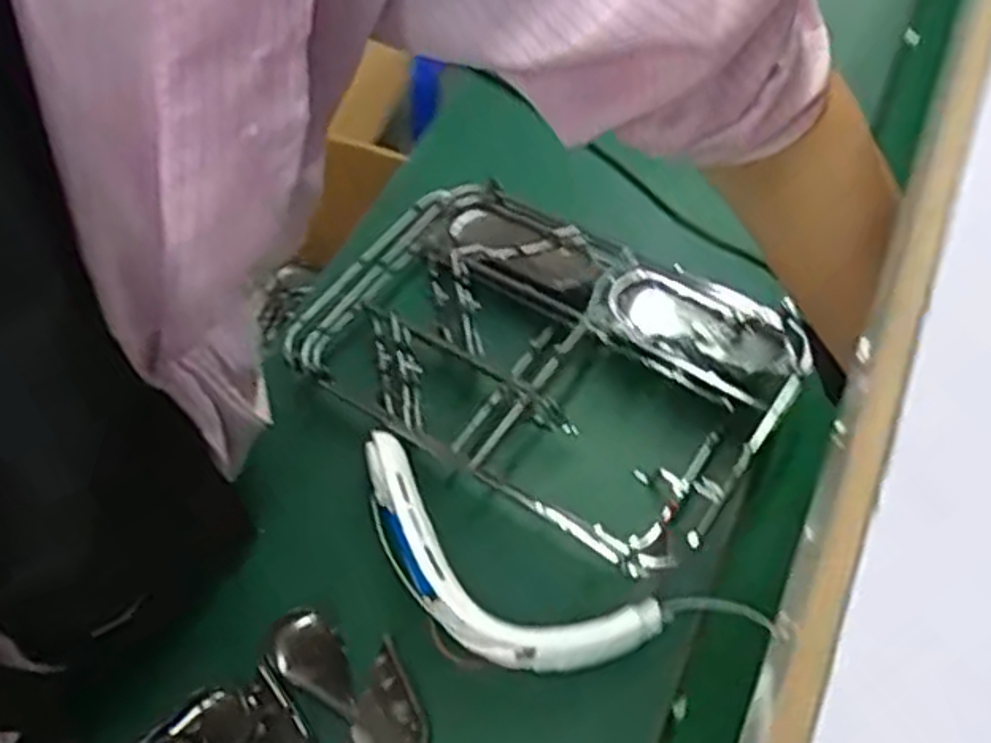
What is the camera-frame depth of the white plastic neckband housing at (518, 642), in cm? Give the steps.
Edges: (365, 449), (661, 632)
Actual size across the view: about 23.0 cm
Size in the image = sqrt((661 - 365)^2 + (632 - 449)^2) = 348 px
Focal length: about 920 px
Depth = focal length * actual size / size in the image = 920 * 23.0 / 348 = 60.8 cm
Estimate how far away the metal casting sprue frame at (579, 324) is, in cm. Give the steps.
Edges: (373, 239), (749, 467)
Actual size across the view: about 33.4 cm
Size in the image = sqrt((749 - 373)^2 + (467 - 239)^2) = 440 px
Depth = focal length * actual size / size in the image = 920 * 33.4 / 440 = 69.8 cm
